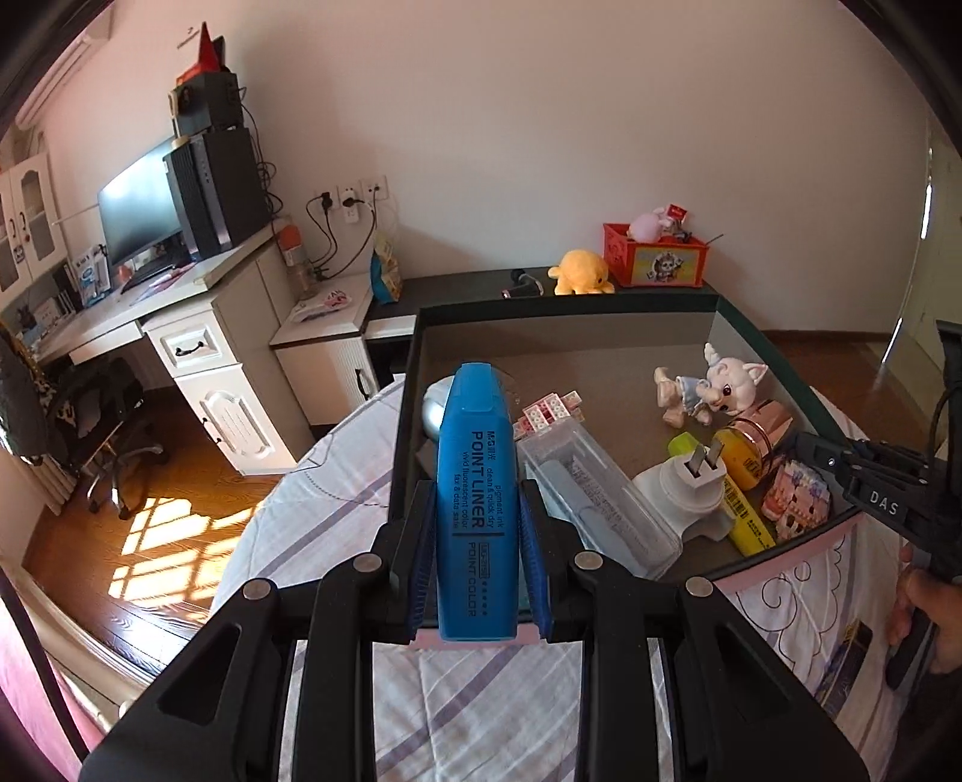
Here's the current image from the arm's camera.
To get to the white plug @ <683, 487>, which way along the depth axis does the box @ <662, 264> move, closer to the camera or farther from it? closer
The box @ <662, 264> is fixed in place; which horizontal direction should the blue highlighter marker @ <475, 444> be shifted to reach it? right
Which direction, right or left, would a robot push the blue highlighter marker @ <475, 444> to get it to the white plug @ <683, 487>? right
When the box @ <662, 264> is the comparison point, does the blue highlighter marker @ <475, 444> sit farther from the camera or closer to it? closer
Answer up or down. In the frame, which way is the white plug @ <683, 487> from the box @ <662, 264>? down
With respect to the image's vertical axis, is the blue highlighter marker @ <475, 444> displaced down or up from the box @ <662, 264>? down
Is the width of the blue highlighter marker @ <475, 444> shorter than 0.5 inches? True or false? false
